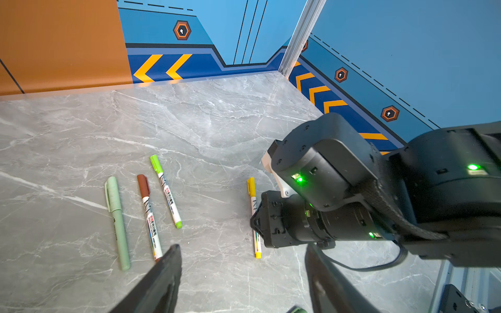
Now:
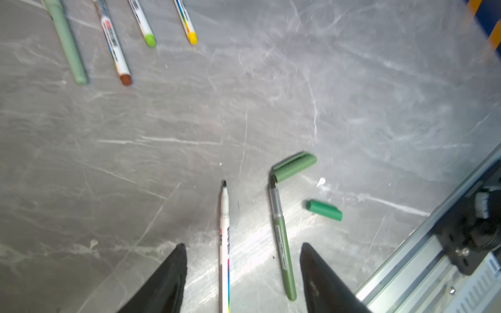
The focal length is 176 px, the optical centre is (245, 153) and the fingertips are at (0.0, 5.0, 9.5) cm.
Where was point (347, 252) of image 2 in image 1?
out of view
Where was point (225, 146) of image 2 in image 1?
[234, 311]
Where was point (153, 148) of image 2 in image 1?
out of view
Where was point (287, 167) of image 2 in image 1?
out of view
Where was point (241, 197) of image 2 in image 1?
out of view
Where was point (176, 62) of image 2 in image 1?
[195, 238]
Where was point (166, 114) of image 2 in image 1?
[187, 287]
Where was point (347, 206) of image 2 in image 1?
out of view
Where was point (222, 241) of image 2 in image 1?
out of view
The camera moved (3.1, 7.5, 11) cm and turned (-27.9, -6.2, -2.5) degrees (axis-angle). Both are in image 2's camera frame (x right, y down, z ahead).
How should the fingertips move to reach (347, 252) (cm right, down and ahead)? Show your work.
Same point in image 1: out of view, so can't triangulate
Depth by eye ≈ 21.0 cm
Right of the camera ≈ 12.3 cm
Down from the camera ≈ 11.1 cm
Offset = (right, down, depth) - fingertips = (12.3, 11.1, 21.0) - (0.0, 5.0, 9.5) = (12.3, 6.1, 11.5) cm
Is that point where the fingertips would close? no
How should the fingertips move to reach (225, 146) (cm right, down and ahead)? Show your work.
Same point in image 1: (234, 311)
Lens distortion: small, but non-square pixels can throw off triangulation
Depth by eye ≈ 20.0 cm
Right of the camera = (x - centre x) · depth / focal length = (225 - 245) · 20.0 / 176 = -2.3 cm
Down from the camera = (y - centre y) · depth / focal length = (146 - 153) · 20.0 / 176 = -0.8 cm
Offset = (right, down, depth) - fingertips = (-2.3, -0.8, 20.0) - (0.0, 5.0, 9.5) = (-2.3, -5.8, 10.5) cm
Is that point where the fingertips would close? no
